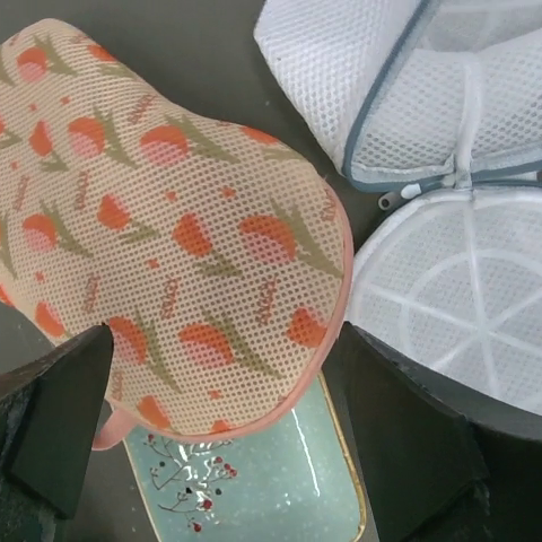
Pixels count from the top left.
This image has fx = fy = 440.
Which way does the laundry bag near (86,200) have to go in the picture to reach the pale mint tray near (282,482)? Up or down?
Down

Seen from the wrist camera, is moving the laundry bag near (86,200) toward the pale mint tray near (282,482) a move to the right or to the left?
Right

So if the arm pushes the gripper 0.053 m forward, do the fingertips end up past the laundry bag near (86,200) or not?
No

